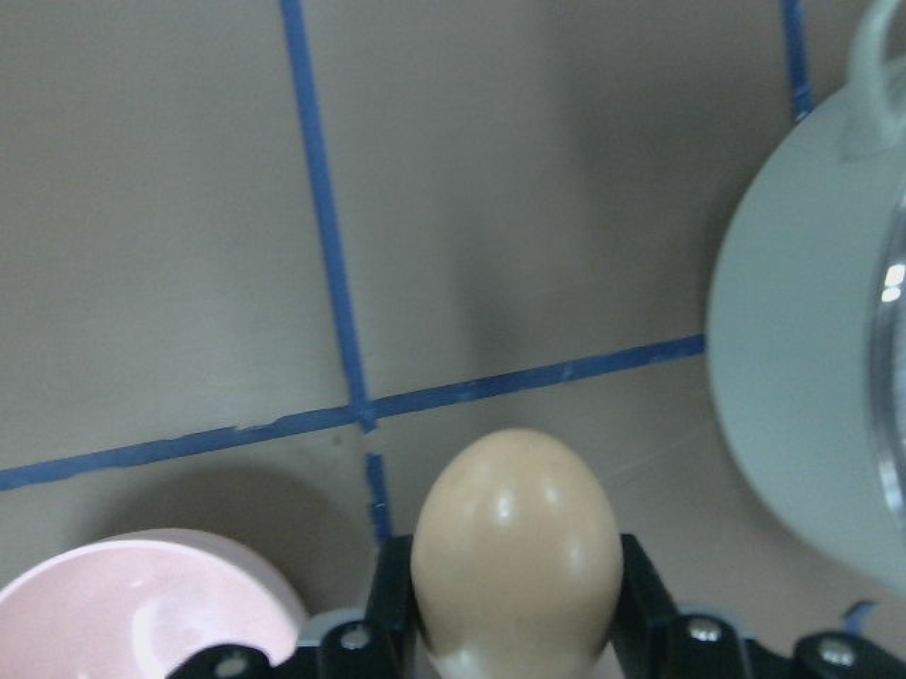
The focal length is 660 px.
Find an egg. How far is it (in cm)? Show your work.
Pixel: (517, 555)
Endpoints: (412, 553), (620, 553)
Apparent span = 620 − 412 = 208 px
Physical span ≈ 4.5 cm
Depth = focal length × physical span / apparent span = 660 × 4.5 / 208 = 14.3 cm
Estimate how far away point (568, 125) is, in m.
0.334
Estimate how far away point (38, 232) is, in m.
0.318
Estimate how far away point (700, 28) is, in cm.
33.8
